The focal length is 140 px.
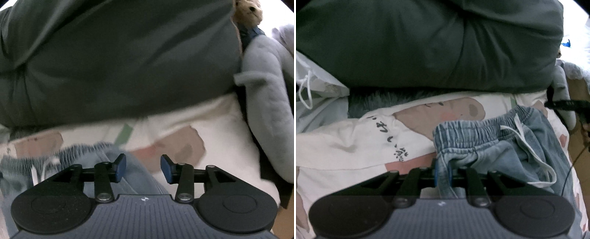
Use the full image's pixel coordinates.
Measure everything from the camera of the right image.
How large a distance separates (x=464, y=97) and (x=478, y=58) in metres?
0.093

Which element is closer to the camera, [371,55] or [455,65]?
[371,55]

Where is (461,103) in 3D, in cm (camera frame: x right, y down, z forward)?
(4.7, -6.3, 28.4)

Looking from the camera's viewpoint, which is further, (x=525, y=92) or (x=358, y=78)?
(x=525, y=92)

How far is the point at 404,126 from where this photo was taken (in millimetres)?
210

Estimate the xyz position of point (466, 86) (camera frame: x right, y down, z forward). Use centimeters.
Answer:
(6.0, -10.4, 29.3)

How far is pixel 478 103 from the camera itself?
11.78 inches

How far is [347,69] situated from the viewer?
0.497 feet

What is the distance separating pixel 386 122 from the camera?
19.6 cm

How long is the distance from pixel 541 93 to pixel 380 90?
0.508 meters

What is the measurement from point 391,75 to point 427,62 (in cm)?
6.3

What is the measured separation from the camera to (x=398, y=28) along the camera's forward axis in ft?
0.467

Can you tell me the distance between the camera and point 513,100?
0.357 m

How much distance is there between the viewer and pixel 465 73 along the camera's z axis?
257 millimetres

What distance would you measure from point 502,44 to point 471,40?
8.0 cm

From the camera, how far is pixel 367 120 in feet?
0.591

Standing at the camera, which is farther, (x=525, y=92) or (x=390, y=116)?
(x=525, y=92)
